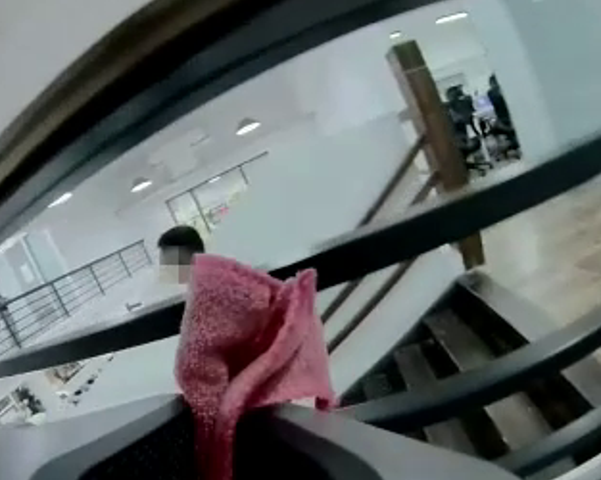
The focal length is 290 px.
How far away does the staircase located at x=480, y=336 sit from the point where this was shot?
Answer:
Maybe 50.4 in.
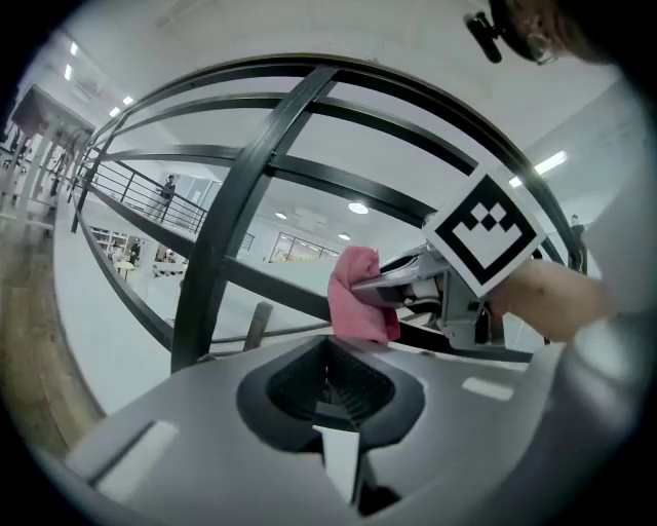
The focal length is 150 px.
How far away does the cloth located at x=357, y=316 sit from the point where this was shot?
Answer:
Maybe 7.2 in.
